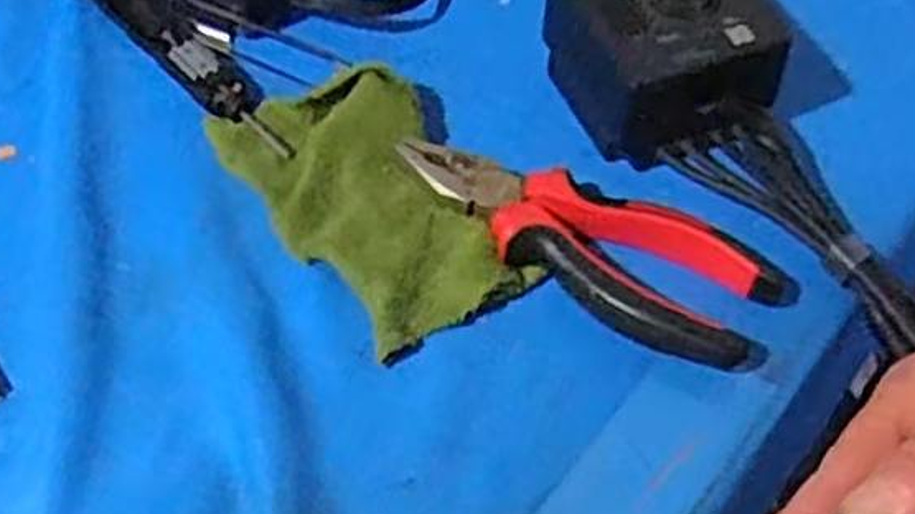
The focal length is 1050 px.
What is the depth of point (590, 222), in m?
0.396
